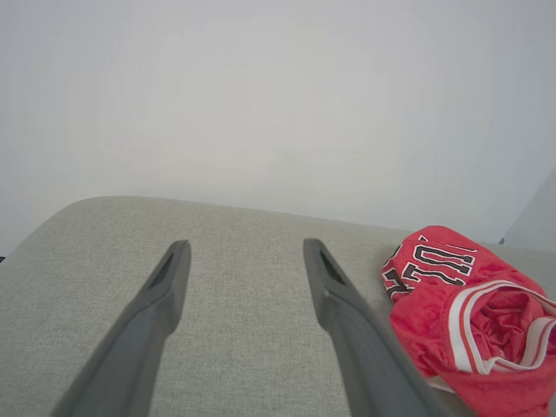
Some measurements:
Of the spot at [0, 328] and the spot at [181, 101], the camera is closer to the spot at [0, 328].
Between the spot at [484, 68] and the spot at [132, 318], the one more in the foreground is the spot at [132, 318].
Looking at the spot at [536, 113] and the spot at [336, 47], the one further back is the spot at [536, 113].
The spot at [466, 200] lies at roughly 71.7 cm from the camera.
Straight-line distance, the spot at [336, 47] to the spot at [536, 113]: 46.3 cm.
